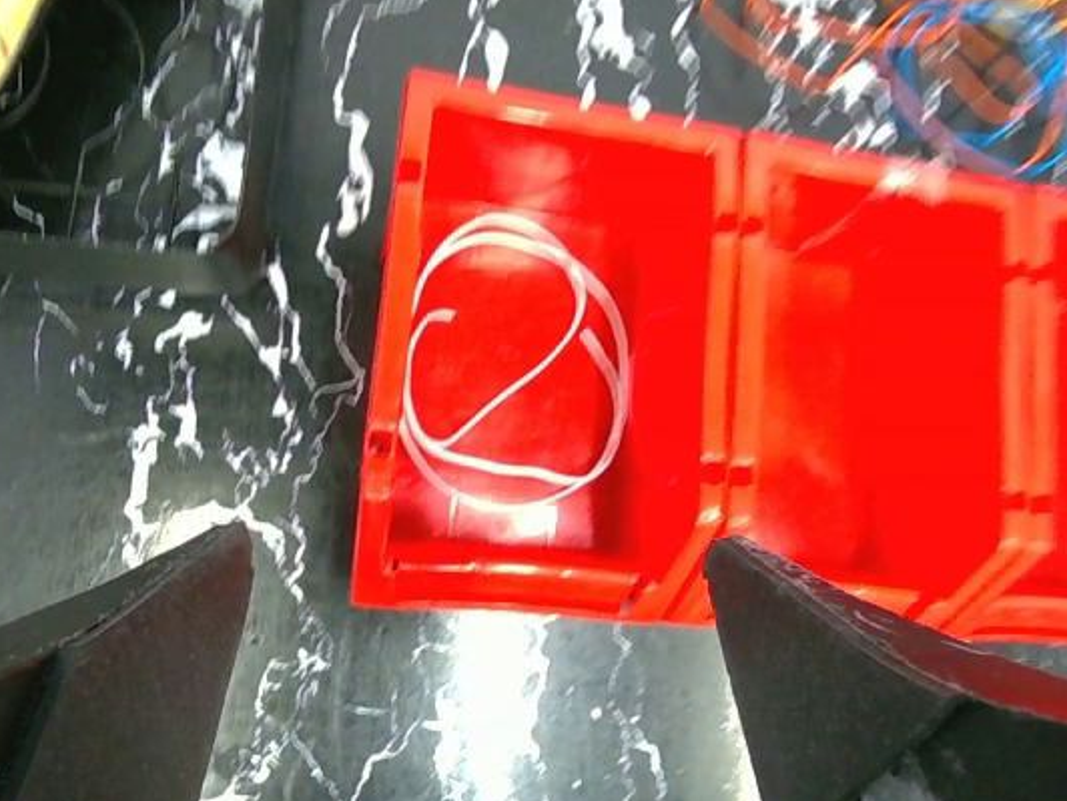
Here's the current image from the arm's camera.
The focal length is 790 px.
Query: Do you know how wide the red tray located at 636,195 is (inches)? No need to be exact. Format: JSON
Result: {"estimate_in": 5}
